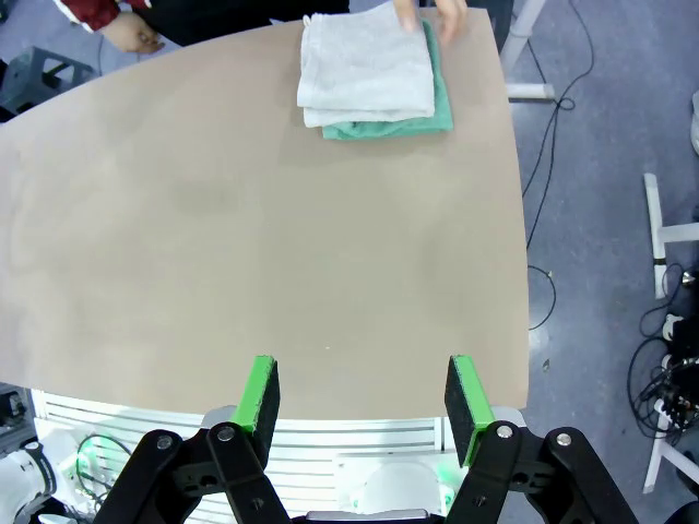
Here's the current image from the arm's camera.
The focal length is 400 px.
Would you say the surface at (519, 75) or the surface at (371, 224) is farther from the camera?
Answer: the surface at (519, 75)
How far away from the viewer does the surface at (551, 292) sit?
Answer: 4.4 feet
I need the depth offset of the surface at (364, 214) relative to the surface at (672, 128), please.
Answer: -2.4 feet
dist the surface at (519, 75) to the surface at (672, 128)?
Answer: 2.5 feet
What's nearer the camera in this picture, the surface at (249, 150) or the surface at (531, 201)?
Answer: the surface at (249, 150)
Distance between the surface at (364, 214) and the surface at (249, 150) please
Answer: 0.6 feet
